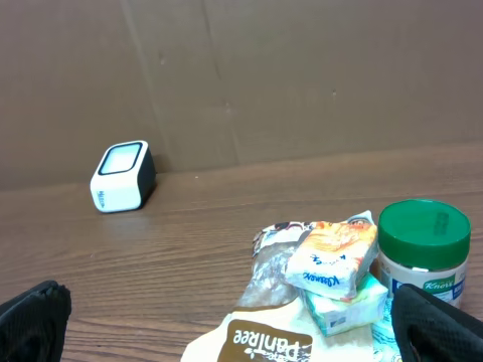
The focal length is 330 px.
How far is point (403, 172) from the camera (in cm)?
49.9
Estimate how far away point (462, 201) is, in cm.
40.4
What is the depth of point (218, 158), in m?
0.656
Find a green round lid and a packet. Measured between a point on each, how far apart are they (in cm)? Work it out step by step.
Green round lid: at (424, 225), depth: about 25.6 cm
Packet: at (334, 255), depth: about 23.4 cm
Offset in the image plane: about 8.0 cm
Depth offset = 25.6 - 23.4 = 2.2 cm
Total distance = sqrt(offset in the image plane^2 + depth offset^2) = sqrt(8.0^2 + 2.2^2) = 8.3 cm
